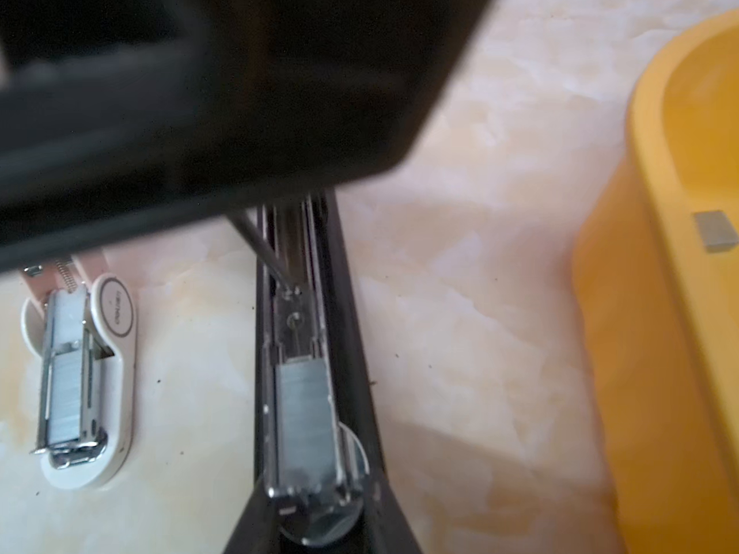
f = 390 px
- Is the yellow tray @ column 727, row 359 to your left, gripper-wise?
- no
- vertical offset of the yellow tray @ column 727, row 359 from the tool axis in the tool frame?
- 4.8 cm up
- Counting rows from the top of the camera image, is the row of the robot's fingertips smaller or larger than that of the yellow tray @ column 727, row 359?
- larger
